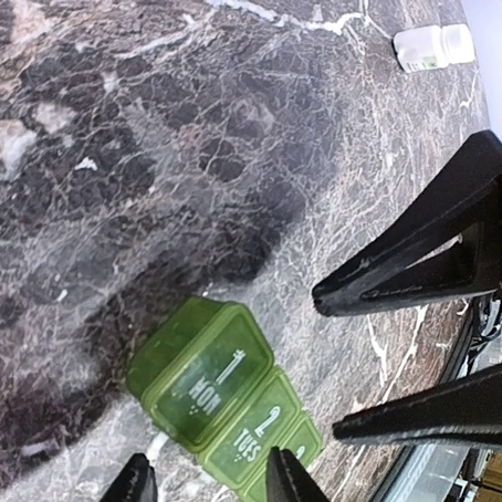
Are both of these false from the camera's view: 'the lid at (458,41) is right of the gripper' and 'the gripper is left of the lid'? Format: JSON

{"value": "no"}

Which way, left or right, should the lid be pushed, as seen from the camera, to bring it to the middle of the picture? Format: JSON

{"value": "left"}

